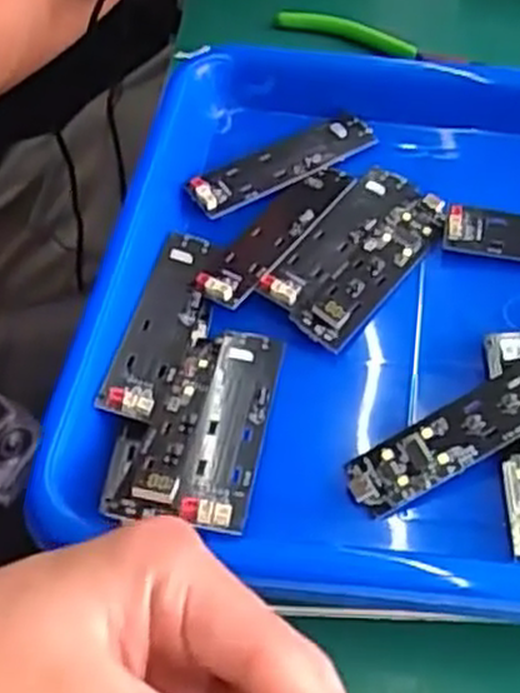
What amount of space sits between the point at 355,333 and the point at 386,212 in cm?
6.4

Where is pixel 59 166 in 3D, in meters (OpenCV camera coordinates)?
(-0.139, -0.126, 0.625)

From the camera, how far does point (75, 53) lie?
25.56 inches

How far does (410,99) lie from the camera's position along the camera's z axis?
404 mm

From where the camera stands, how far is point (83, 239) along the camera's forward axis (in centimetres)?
66.0

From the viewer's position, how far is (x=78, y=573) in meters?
0.226

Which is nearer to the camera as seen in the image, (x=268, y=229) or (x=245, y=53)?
(x=268, y=229)

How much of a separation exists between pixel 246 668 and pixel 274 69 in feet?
0.935

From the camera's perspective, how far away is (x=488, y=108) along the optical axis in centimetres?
40.3

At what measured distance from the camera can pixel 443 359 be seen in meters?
0.338

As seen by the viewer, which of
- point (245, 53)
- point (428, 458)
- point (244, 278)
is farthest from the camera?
point (245, 53)

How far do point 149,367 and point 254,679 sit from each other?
0.473ft

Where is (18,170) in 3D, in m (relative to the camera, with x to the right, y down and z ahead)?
(-0.170, -0.126, 0.639)

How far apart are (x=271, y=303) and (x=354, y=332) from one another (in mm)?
35

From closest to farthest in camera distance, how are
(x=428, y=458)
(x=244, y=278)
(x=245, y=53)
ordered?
(x=428, y=458) → (x=244, y=278) → (x=245, y=53)

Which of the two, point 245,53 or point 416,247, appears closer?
point 416,247

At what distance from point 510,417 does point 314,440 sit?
71mm

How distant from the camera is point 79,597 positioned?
220 millimetres

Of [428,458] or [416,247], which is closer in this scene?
[428,458]

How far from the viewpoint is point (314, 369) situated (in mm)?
340

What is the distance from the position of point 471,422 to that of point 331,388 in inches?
2.19

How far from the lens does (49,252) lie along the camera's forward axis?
2.216ft

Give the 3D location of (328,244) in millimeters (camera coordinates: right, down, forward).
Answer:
(29, -43, 368)
